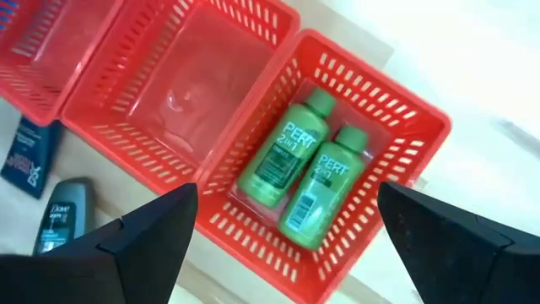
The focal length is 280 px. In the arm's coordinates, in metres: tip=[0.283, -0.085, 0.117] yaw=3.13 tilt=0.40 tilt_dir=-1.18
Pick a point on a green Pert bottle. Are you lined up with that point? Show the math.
Green Pert bottle: at (268, 176)
Going straight down, the gripper lands at: (304, 176)
Offset right in the image ≈ -0.027 m
Offset up in the image ≈ 0.001 m
Image right, in the arm's axes = (cos(yaw), sin(yaw)) = (cos(3.13), sin(3.13)) = (-1.000, 0.012)
Image up, in the arm's axes = (-sin(yaw), cos(yaw)) = (-0.012, -1.000)
Move = offset right × image right + offset up × image up = -0.027 × (-1.000, 0.012) + 0.001 × (-0.012, -1.000) = (0.027, -0.001) m
New position = tip + move = (0.283, -0.085) + (0.027, -0.001) = (0.310, -0.086) m
Length of the move = √(0.027² + (-0.001)²) = 0.027 m
Lined up (within 0.02 m)? 0.027 ≥ 0.02, so no
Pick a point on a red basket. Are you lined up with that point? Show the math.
Red basket: at (305, 273)
Going straight down, the gripper lands at: (304, 176)
Offset right in the image ≈ 0.001 m
Offset up in the image ≈ -0.072 m
Image right, in the arm's axes = (cos(yaw), sin(yaw)) = (cos(3.13), sin(3.13)) = (-1.000, 0.012)
Image up, in the arm's axes = (-sin(yaw), cos(yaw)) = (-0.012, -1.000)
Move = offset right × image right + offset up × image up = 0.001 × (-1.000, 0.012) + (-0.072) × (-0.012, -1.000) = (0.000, 0.072) m
New position = tip + move = (0.283, -0.085) + (0.000, 0.072) = (0.283, -0.013) m
Length of the move = √(0.000² + 0.072²) = 0.072 m
Lined up (within 0.02 m)? 0.072 ≥ 0.02, so no
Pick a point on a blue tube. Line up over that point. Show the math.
Blue tube: at (35, 146)
Going straight down, the gripper lands at: (304, 176)
Offset right in the image ≈ -0.239 m
Offset up in the image ≈ 0.023 m
Image right, in the arm's axes = (cos(yaw), sin(yaw)) = (cos(3.13), sin(3.13)) = (-1.000, 0.012)
Image up, in the arm's axes = (-sin(yaw), cos(yaw)) = (-0.012, -1.000)
Move = offset right × image right + offset up × image up = -0.239 × (-1.000, 0.012) + 0.023 × (-0.012, -1.000) = (0.239, -0.026) m
New position = tip + move = (0.283, -0.085) + (0.239, -0.026) = (0.522, -0.111) m
Length of the move = √(0.239² + (-0.026)²) = 0.240 m
Lined up before the move (within 0.02 m)? 0.240 ≥ 0.02, so no
